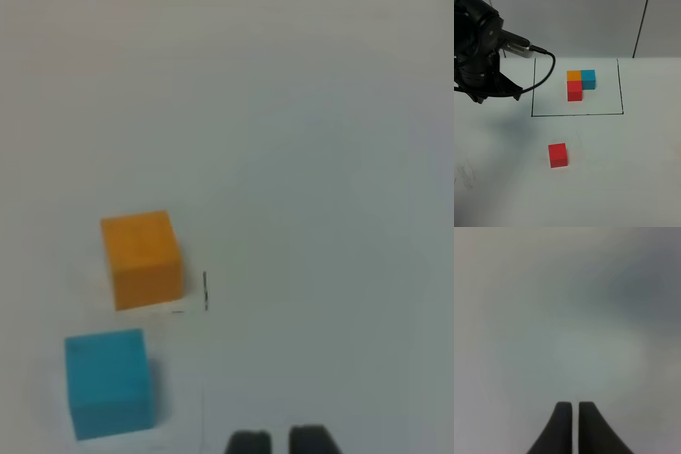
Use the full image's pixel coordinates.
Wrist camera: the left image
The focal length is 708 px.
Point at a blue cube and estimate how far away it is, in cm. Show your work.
Pixel: (112, 383)
Edge pixels: (101, 332), (117, 434)
Apparent size = √((117 − 101)² + (434 − 332)²) = 103 px
True size ≈ 5.4 cm
Depth = focal length × true size / apparent size = 708 × 5.4 / 103 = 37.1 cm
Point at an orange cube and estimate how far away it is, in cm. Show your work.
Pixel: (144, 259)
Edge pixels: (136, 215), (152, 304)
Apparent size = √((152 − 136)² + (304 − 215)²) = 90 px
True size ≈ 5.4 cm
Depth = focal length × true size / apparent size = 708 × 5.4 / 90 = 42.5 cm
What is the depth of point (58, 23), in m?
0.613
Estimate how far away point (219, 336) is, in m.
0.421
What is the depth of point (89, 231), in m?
0.467
